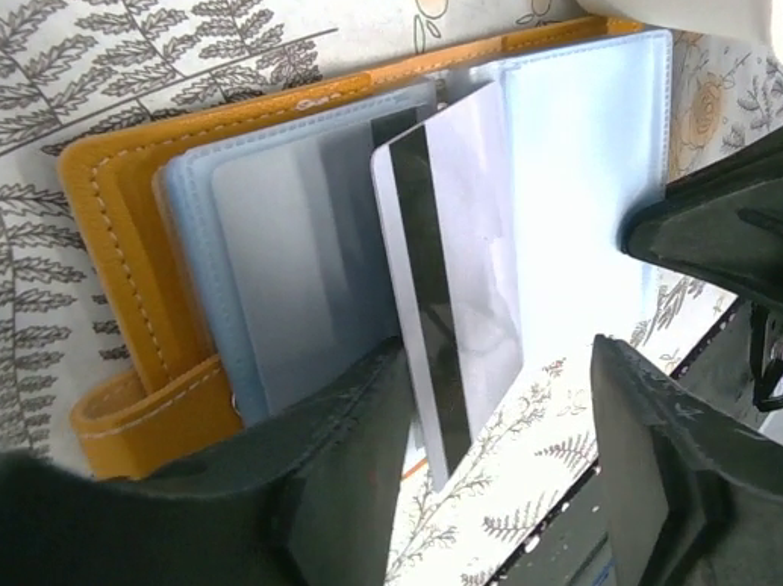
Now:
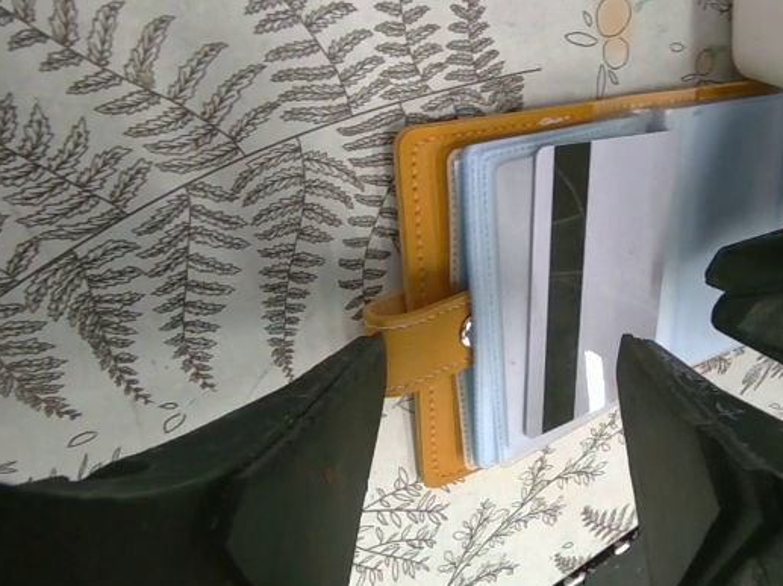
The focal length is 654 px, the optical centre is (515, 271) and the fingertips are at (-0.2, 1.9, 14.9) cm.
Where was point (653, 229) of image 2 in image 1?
[505, 204]
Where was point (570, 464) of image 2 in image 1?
[460, 479]
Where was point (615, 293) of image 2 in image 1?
[477, 288]
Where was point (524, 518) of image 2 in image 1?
[418, 551]
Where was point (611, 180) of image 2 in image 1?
[450, 158]
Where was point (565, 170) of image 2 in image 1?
[410, 147]
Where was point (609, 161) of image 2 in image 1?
[448, 130]
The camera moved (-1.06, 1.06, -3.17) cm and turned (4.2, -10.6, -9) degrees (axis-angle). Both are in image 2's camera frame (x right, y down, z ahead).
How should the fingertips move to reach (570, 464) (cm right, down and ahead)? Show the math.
Same point in image 1: (460, 479)
Lens distortion: small
With the camera's turn undone = (460, 479) rotated by (-4.2, 10.6, 9) degrees = (544, 530)
Disparity in y = 530 - 464 = 66 px
Pixels from centre = 530 - 271 = 259 px
Depth = (focal length × move down - pixels from centre × move ahead) / disparity = (654 × 1.06 - 259 × (-3.17)) / 66 = (693.24 - (-821.03)) / 66 = 1514.27 / 66 = 22.9 cm
Right of the camera = (x - centre x) × depth / focal length = (570 - 515) × 22.9 / 654 = 1.9 cm
Down from the camera = (y - centre y) × depth / focal length = (464 - 271) × 22.9 / 654 = 6.8 cm
Offset = (right, down, depth) - fingertips = (1.9, 6.8, 22.9) - (-0.2, 1.9, 14.9) = (2.1, 4.9, 8.0) cm
Between the fingers? no
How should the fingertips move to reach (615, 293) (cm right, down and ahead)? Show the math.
Same point in image 1: (477, 288)
Lens distortion: small
With the camera's turn undone = (477, 288) rotated by (-4.2, 10.6, 9) degrees = (592, 340)
Disparity in y = 340 - 293 = 47 px
Pixels from centre = 340 - 271 = 69 px
Depth = (focal length × move down - pixels from centre × move ahead) / disparity = (654 × 1.06 - 69 × (-3.17)) / 47 = (693.24 - (-218.73)) / 47 = 911.97 / 47 = 19.4 cm
Right of the camera = (x - centre x) × depth / focal length = (615 - 515) × 19.4 / 654 = 3.0 cm
Down from the camera = (y - centre y) × depth / focal length = (293 - 271) × 19.4 / 654 = 0.7 cm
Offset = (right, down, depth) - fingertips = (3.0, 0.7, 19.4) - (-0.2, 1.9, 14.9) = (3.2, -1.2, 4.5) cm
Between the fingers? no
